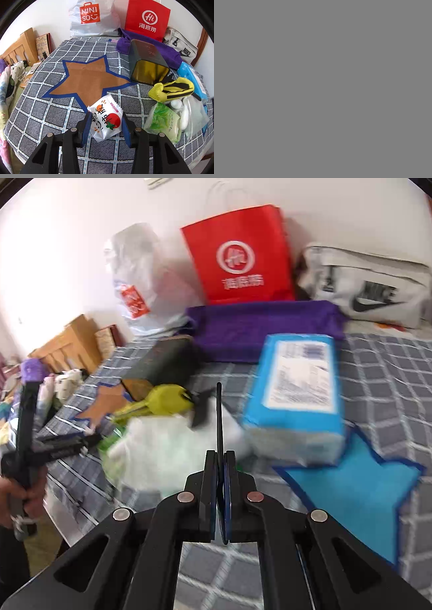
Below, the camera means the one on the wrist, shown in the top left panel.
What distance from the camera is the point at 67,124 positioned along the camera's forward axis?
11.6 cm

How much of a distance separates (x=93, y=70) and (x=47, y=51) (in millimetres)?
608

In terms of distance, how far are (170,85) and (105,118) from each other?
0.150 m

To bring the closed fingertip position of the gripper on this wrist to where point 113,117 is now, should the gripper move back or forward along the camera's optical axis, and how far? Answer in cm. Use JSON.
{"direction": "back", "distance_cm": 2.3}

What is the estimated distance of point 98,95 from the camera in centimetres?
14.8

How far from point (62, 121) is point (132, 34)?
0.451 m

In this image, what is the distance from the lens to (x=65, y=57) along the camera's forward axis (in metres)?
0.210

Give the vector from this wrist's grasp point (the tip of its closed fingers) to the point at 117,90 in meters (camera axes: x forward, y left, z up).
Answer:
(0.028, -0.022, 0.040)

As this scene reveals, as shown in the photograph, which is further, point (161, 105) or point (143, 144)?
point (161, 105)

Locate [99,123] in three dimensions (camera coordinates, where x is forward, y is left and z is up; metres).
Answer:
(0.109, 0.009, -0.043)

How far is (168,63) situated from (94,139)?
0.323m

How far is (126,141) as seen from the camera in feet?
0.244

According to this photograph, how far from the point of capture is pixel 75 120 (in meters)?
0.121

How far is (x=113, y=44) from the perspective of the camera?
277mm

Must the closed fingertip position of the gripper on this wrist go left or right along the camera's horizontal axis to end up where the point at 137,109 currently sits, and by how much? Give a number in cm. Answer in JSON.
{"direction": "right", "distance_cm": 5.5}

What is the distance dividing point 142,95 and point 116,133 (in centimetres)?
9.7

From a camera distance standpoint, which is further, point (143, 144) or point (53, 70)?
point (53, 70)

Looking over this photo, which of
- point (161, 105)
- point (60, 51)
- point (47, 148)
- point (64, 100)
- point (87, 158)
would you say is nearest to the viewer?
point (47, 148)

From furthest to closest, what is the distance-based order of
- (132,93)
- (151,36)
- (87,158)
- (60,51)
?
(151,36) > (60,51) > (132,93) > (87,158)

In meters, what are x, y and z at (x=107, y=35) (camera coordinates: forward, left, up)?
(0.322, -0.007, 0.274)

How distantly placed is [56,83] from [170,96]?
21.8 cm

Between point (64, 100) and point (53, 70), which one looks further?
point (53, 70)

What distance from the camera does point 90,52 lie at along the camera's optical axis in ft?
0.769

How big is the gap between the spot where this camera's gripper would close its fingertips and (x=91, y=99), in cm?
3.7

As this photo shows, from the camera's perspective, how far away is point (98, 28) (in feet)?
0.893

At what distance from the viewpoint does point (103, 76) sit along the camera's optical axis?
175mm

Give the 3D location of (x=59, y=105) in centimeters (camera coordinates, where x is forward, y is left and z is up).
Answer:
(13.1, 8.4, -2.3)
